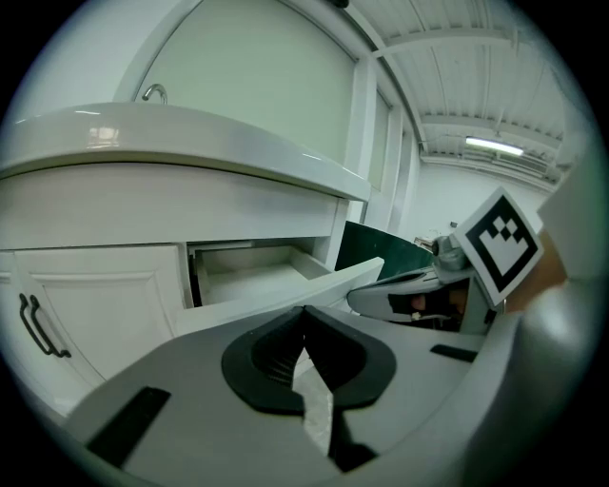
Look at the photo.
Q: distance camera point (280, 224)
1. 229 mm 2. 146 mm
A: 1
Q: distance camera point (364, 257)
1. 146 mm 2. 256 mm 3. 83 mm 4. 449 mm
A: 4
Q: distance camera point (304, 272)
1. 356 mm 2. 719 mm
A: 1
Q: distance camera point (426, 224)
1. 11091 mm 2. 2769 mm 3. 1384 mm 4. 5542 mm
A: 2
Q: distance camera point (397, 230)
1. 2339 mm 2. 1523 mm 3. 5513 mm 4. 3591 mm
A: 1
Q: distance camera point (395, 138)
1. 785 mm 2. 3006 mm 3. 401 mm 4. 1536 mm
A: 4
